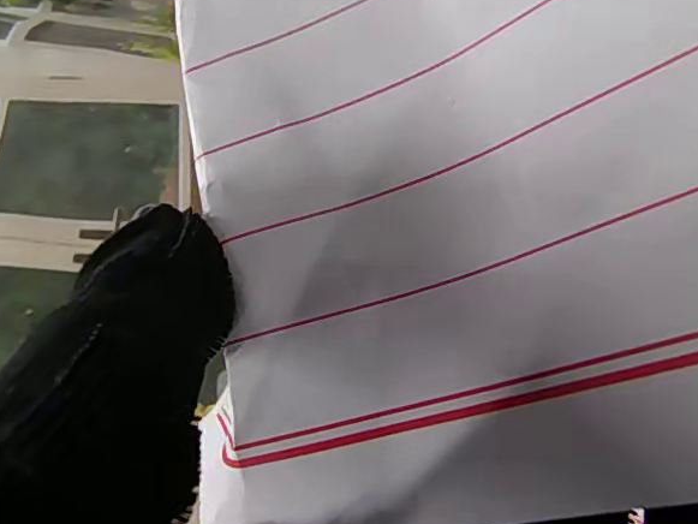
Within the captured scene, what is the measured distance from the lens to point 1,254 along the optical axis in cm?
56.4

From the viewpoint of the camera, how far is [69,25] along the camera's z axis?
883 mm

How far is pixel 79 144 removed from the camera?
0.70m

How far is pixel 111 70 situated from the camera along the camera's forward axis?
82.1 centimetres

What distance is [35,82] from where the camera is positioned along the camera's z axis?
0.77 meters

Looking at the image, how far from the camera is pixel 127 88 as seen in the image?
800 millimetres

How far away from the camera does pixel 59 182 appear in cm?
64.6

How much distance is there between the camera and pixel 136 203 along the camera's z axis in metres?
0.65

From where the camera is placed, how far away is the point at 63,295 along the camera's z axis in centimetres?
54.4
